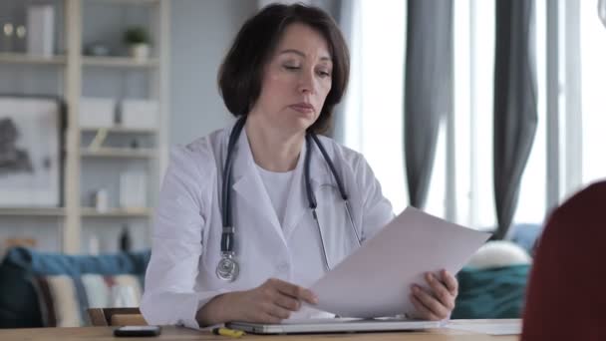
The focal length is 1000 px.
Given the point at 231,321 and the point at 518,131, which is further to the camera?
the point at 518,131

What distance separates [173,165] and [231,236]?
0.20 metres

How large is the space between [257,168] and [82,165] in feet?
15.5

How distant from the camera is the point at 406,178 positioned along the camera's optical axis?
5.05 metres

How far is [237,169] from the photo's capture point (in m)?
2.29

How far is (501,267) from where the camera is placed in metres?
3.81

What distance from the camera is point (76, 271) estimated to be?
13.6ft

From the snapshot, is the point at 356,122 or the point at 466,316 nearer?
the point at 466,316

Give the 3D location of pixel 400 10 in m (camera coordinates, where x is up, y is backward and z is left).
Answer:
(0.90, -5.63, -0.55)

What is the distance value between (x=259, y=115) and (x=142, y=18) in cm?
485

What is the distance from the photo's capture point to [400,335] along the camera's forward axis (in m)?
1.75

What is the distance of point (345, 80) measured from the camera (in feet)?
8.11

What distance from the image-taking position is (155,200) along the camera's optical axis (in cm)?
684

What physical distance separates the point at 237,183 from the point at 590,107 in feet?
7.25

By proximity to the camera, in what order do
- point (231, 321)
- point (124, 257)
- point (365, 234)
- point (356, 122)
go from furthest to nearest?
point (356, 122) → point (124, 257) → point (365, 234) → point (231, 321)

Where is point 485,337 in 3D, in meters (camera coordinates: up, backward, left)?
(-0.29, -1.71, -0.31)

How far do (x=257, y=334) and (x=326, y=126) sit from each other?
0.91 meters

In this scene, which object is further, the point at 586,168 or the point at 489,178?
the point at 489,178

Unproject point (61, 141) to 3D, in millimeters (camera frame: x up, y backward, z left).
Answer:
(199, -6766, 1633)

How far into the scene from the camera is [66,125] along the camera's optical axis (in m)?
6.71

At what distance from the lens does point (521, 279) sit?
144 inches

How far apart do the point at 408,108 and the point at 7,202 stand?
3.06 meters

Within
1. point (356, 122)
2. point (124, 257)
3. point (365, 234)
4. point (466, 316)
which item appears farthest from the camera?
point (356, 122)
